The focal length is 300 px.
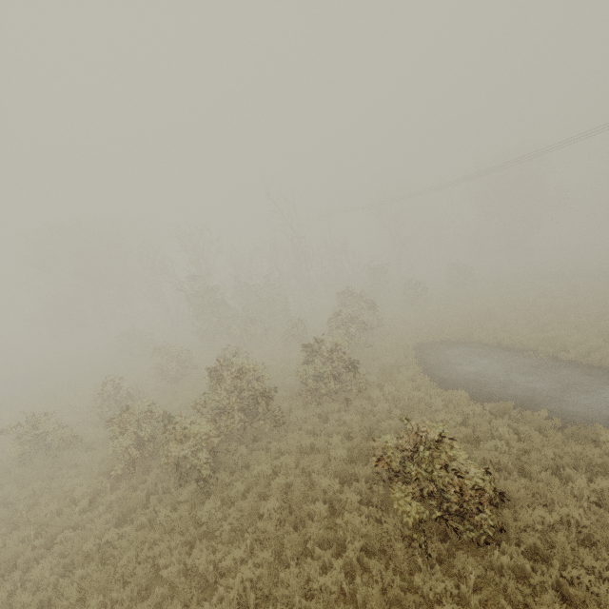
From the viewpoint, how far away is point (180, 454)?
28.4 ft

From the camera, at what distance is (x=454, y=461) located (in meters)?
6.05

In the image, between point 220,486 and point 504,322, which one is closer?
point 220,486

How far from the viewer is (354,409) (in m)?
11.7

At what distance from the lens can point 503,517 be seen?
6.11 metres

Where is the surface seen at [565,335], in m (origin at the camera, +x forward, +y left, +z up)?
(14.76, -12.66, -1.50)

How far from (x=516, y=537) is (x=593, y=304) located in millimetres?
19515

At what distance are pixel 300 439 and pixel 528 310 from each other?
1922 cm

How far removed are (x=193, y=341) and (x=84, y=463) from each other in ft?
59.4

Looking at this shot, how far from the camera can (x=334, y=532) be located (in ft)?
22.3

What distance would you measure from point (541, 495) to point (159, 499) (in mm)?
9752

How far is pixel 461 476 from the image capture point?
5.57 metres

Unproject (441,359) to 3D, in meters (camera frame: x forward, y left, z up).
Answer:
(16.09, -7.22, -2.89)

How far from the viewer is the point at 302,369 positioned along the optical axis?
12.5 meters

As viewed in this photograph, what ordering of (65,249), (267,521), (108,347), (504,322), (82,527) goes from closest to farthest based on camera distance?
(267,521), (82,527), (504,322), (108,347), (65,249)

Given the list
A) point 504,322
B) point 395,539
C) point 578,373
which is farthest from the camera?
point 504,322

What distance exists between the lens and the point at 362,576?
236 inches

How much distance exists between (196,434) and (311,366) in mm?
5101

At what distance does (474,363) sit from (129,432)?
14.9 m

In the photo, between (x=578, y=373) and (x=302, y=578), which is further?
(x=578, y=373)

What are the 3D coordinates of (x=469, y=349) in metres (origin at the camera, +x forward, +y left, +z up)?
(16.77, -9.09, -2.49)

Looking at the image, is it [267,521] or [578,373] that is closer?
[267,521]
